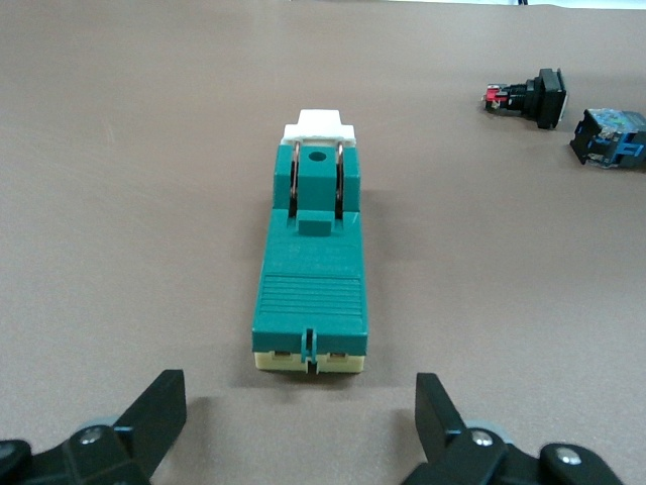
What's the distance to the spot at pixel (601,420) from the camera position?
It's about 0.152 m away.
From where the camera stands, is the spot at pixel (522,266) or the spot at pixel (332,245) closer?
The spot at pixel (332,245) is in front.
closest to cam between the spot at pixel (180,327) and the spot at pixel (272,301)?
The spot at pixel (272,301), by the look of it.
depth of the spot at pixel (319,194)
Maybe 0.185 m.
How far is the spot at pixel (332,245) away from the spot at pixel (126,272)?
Around 0.107 m, point to point.
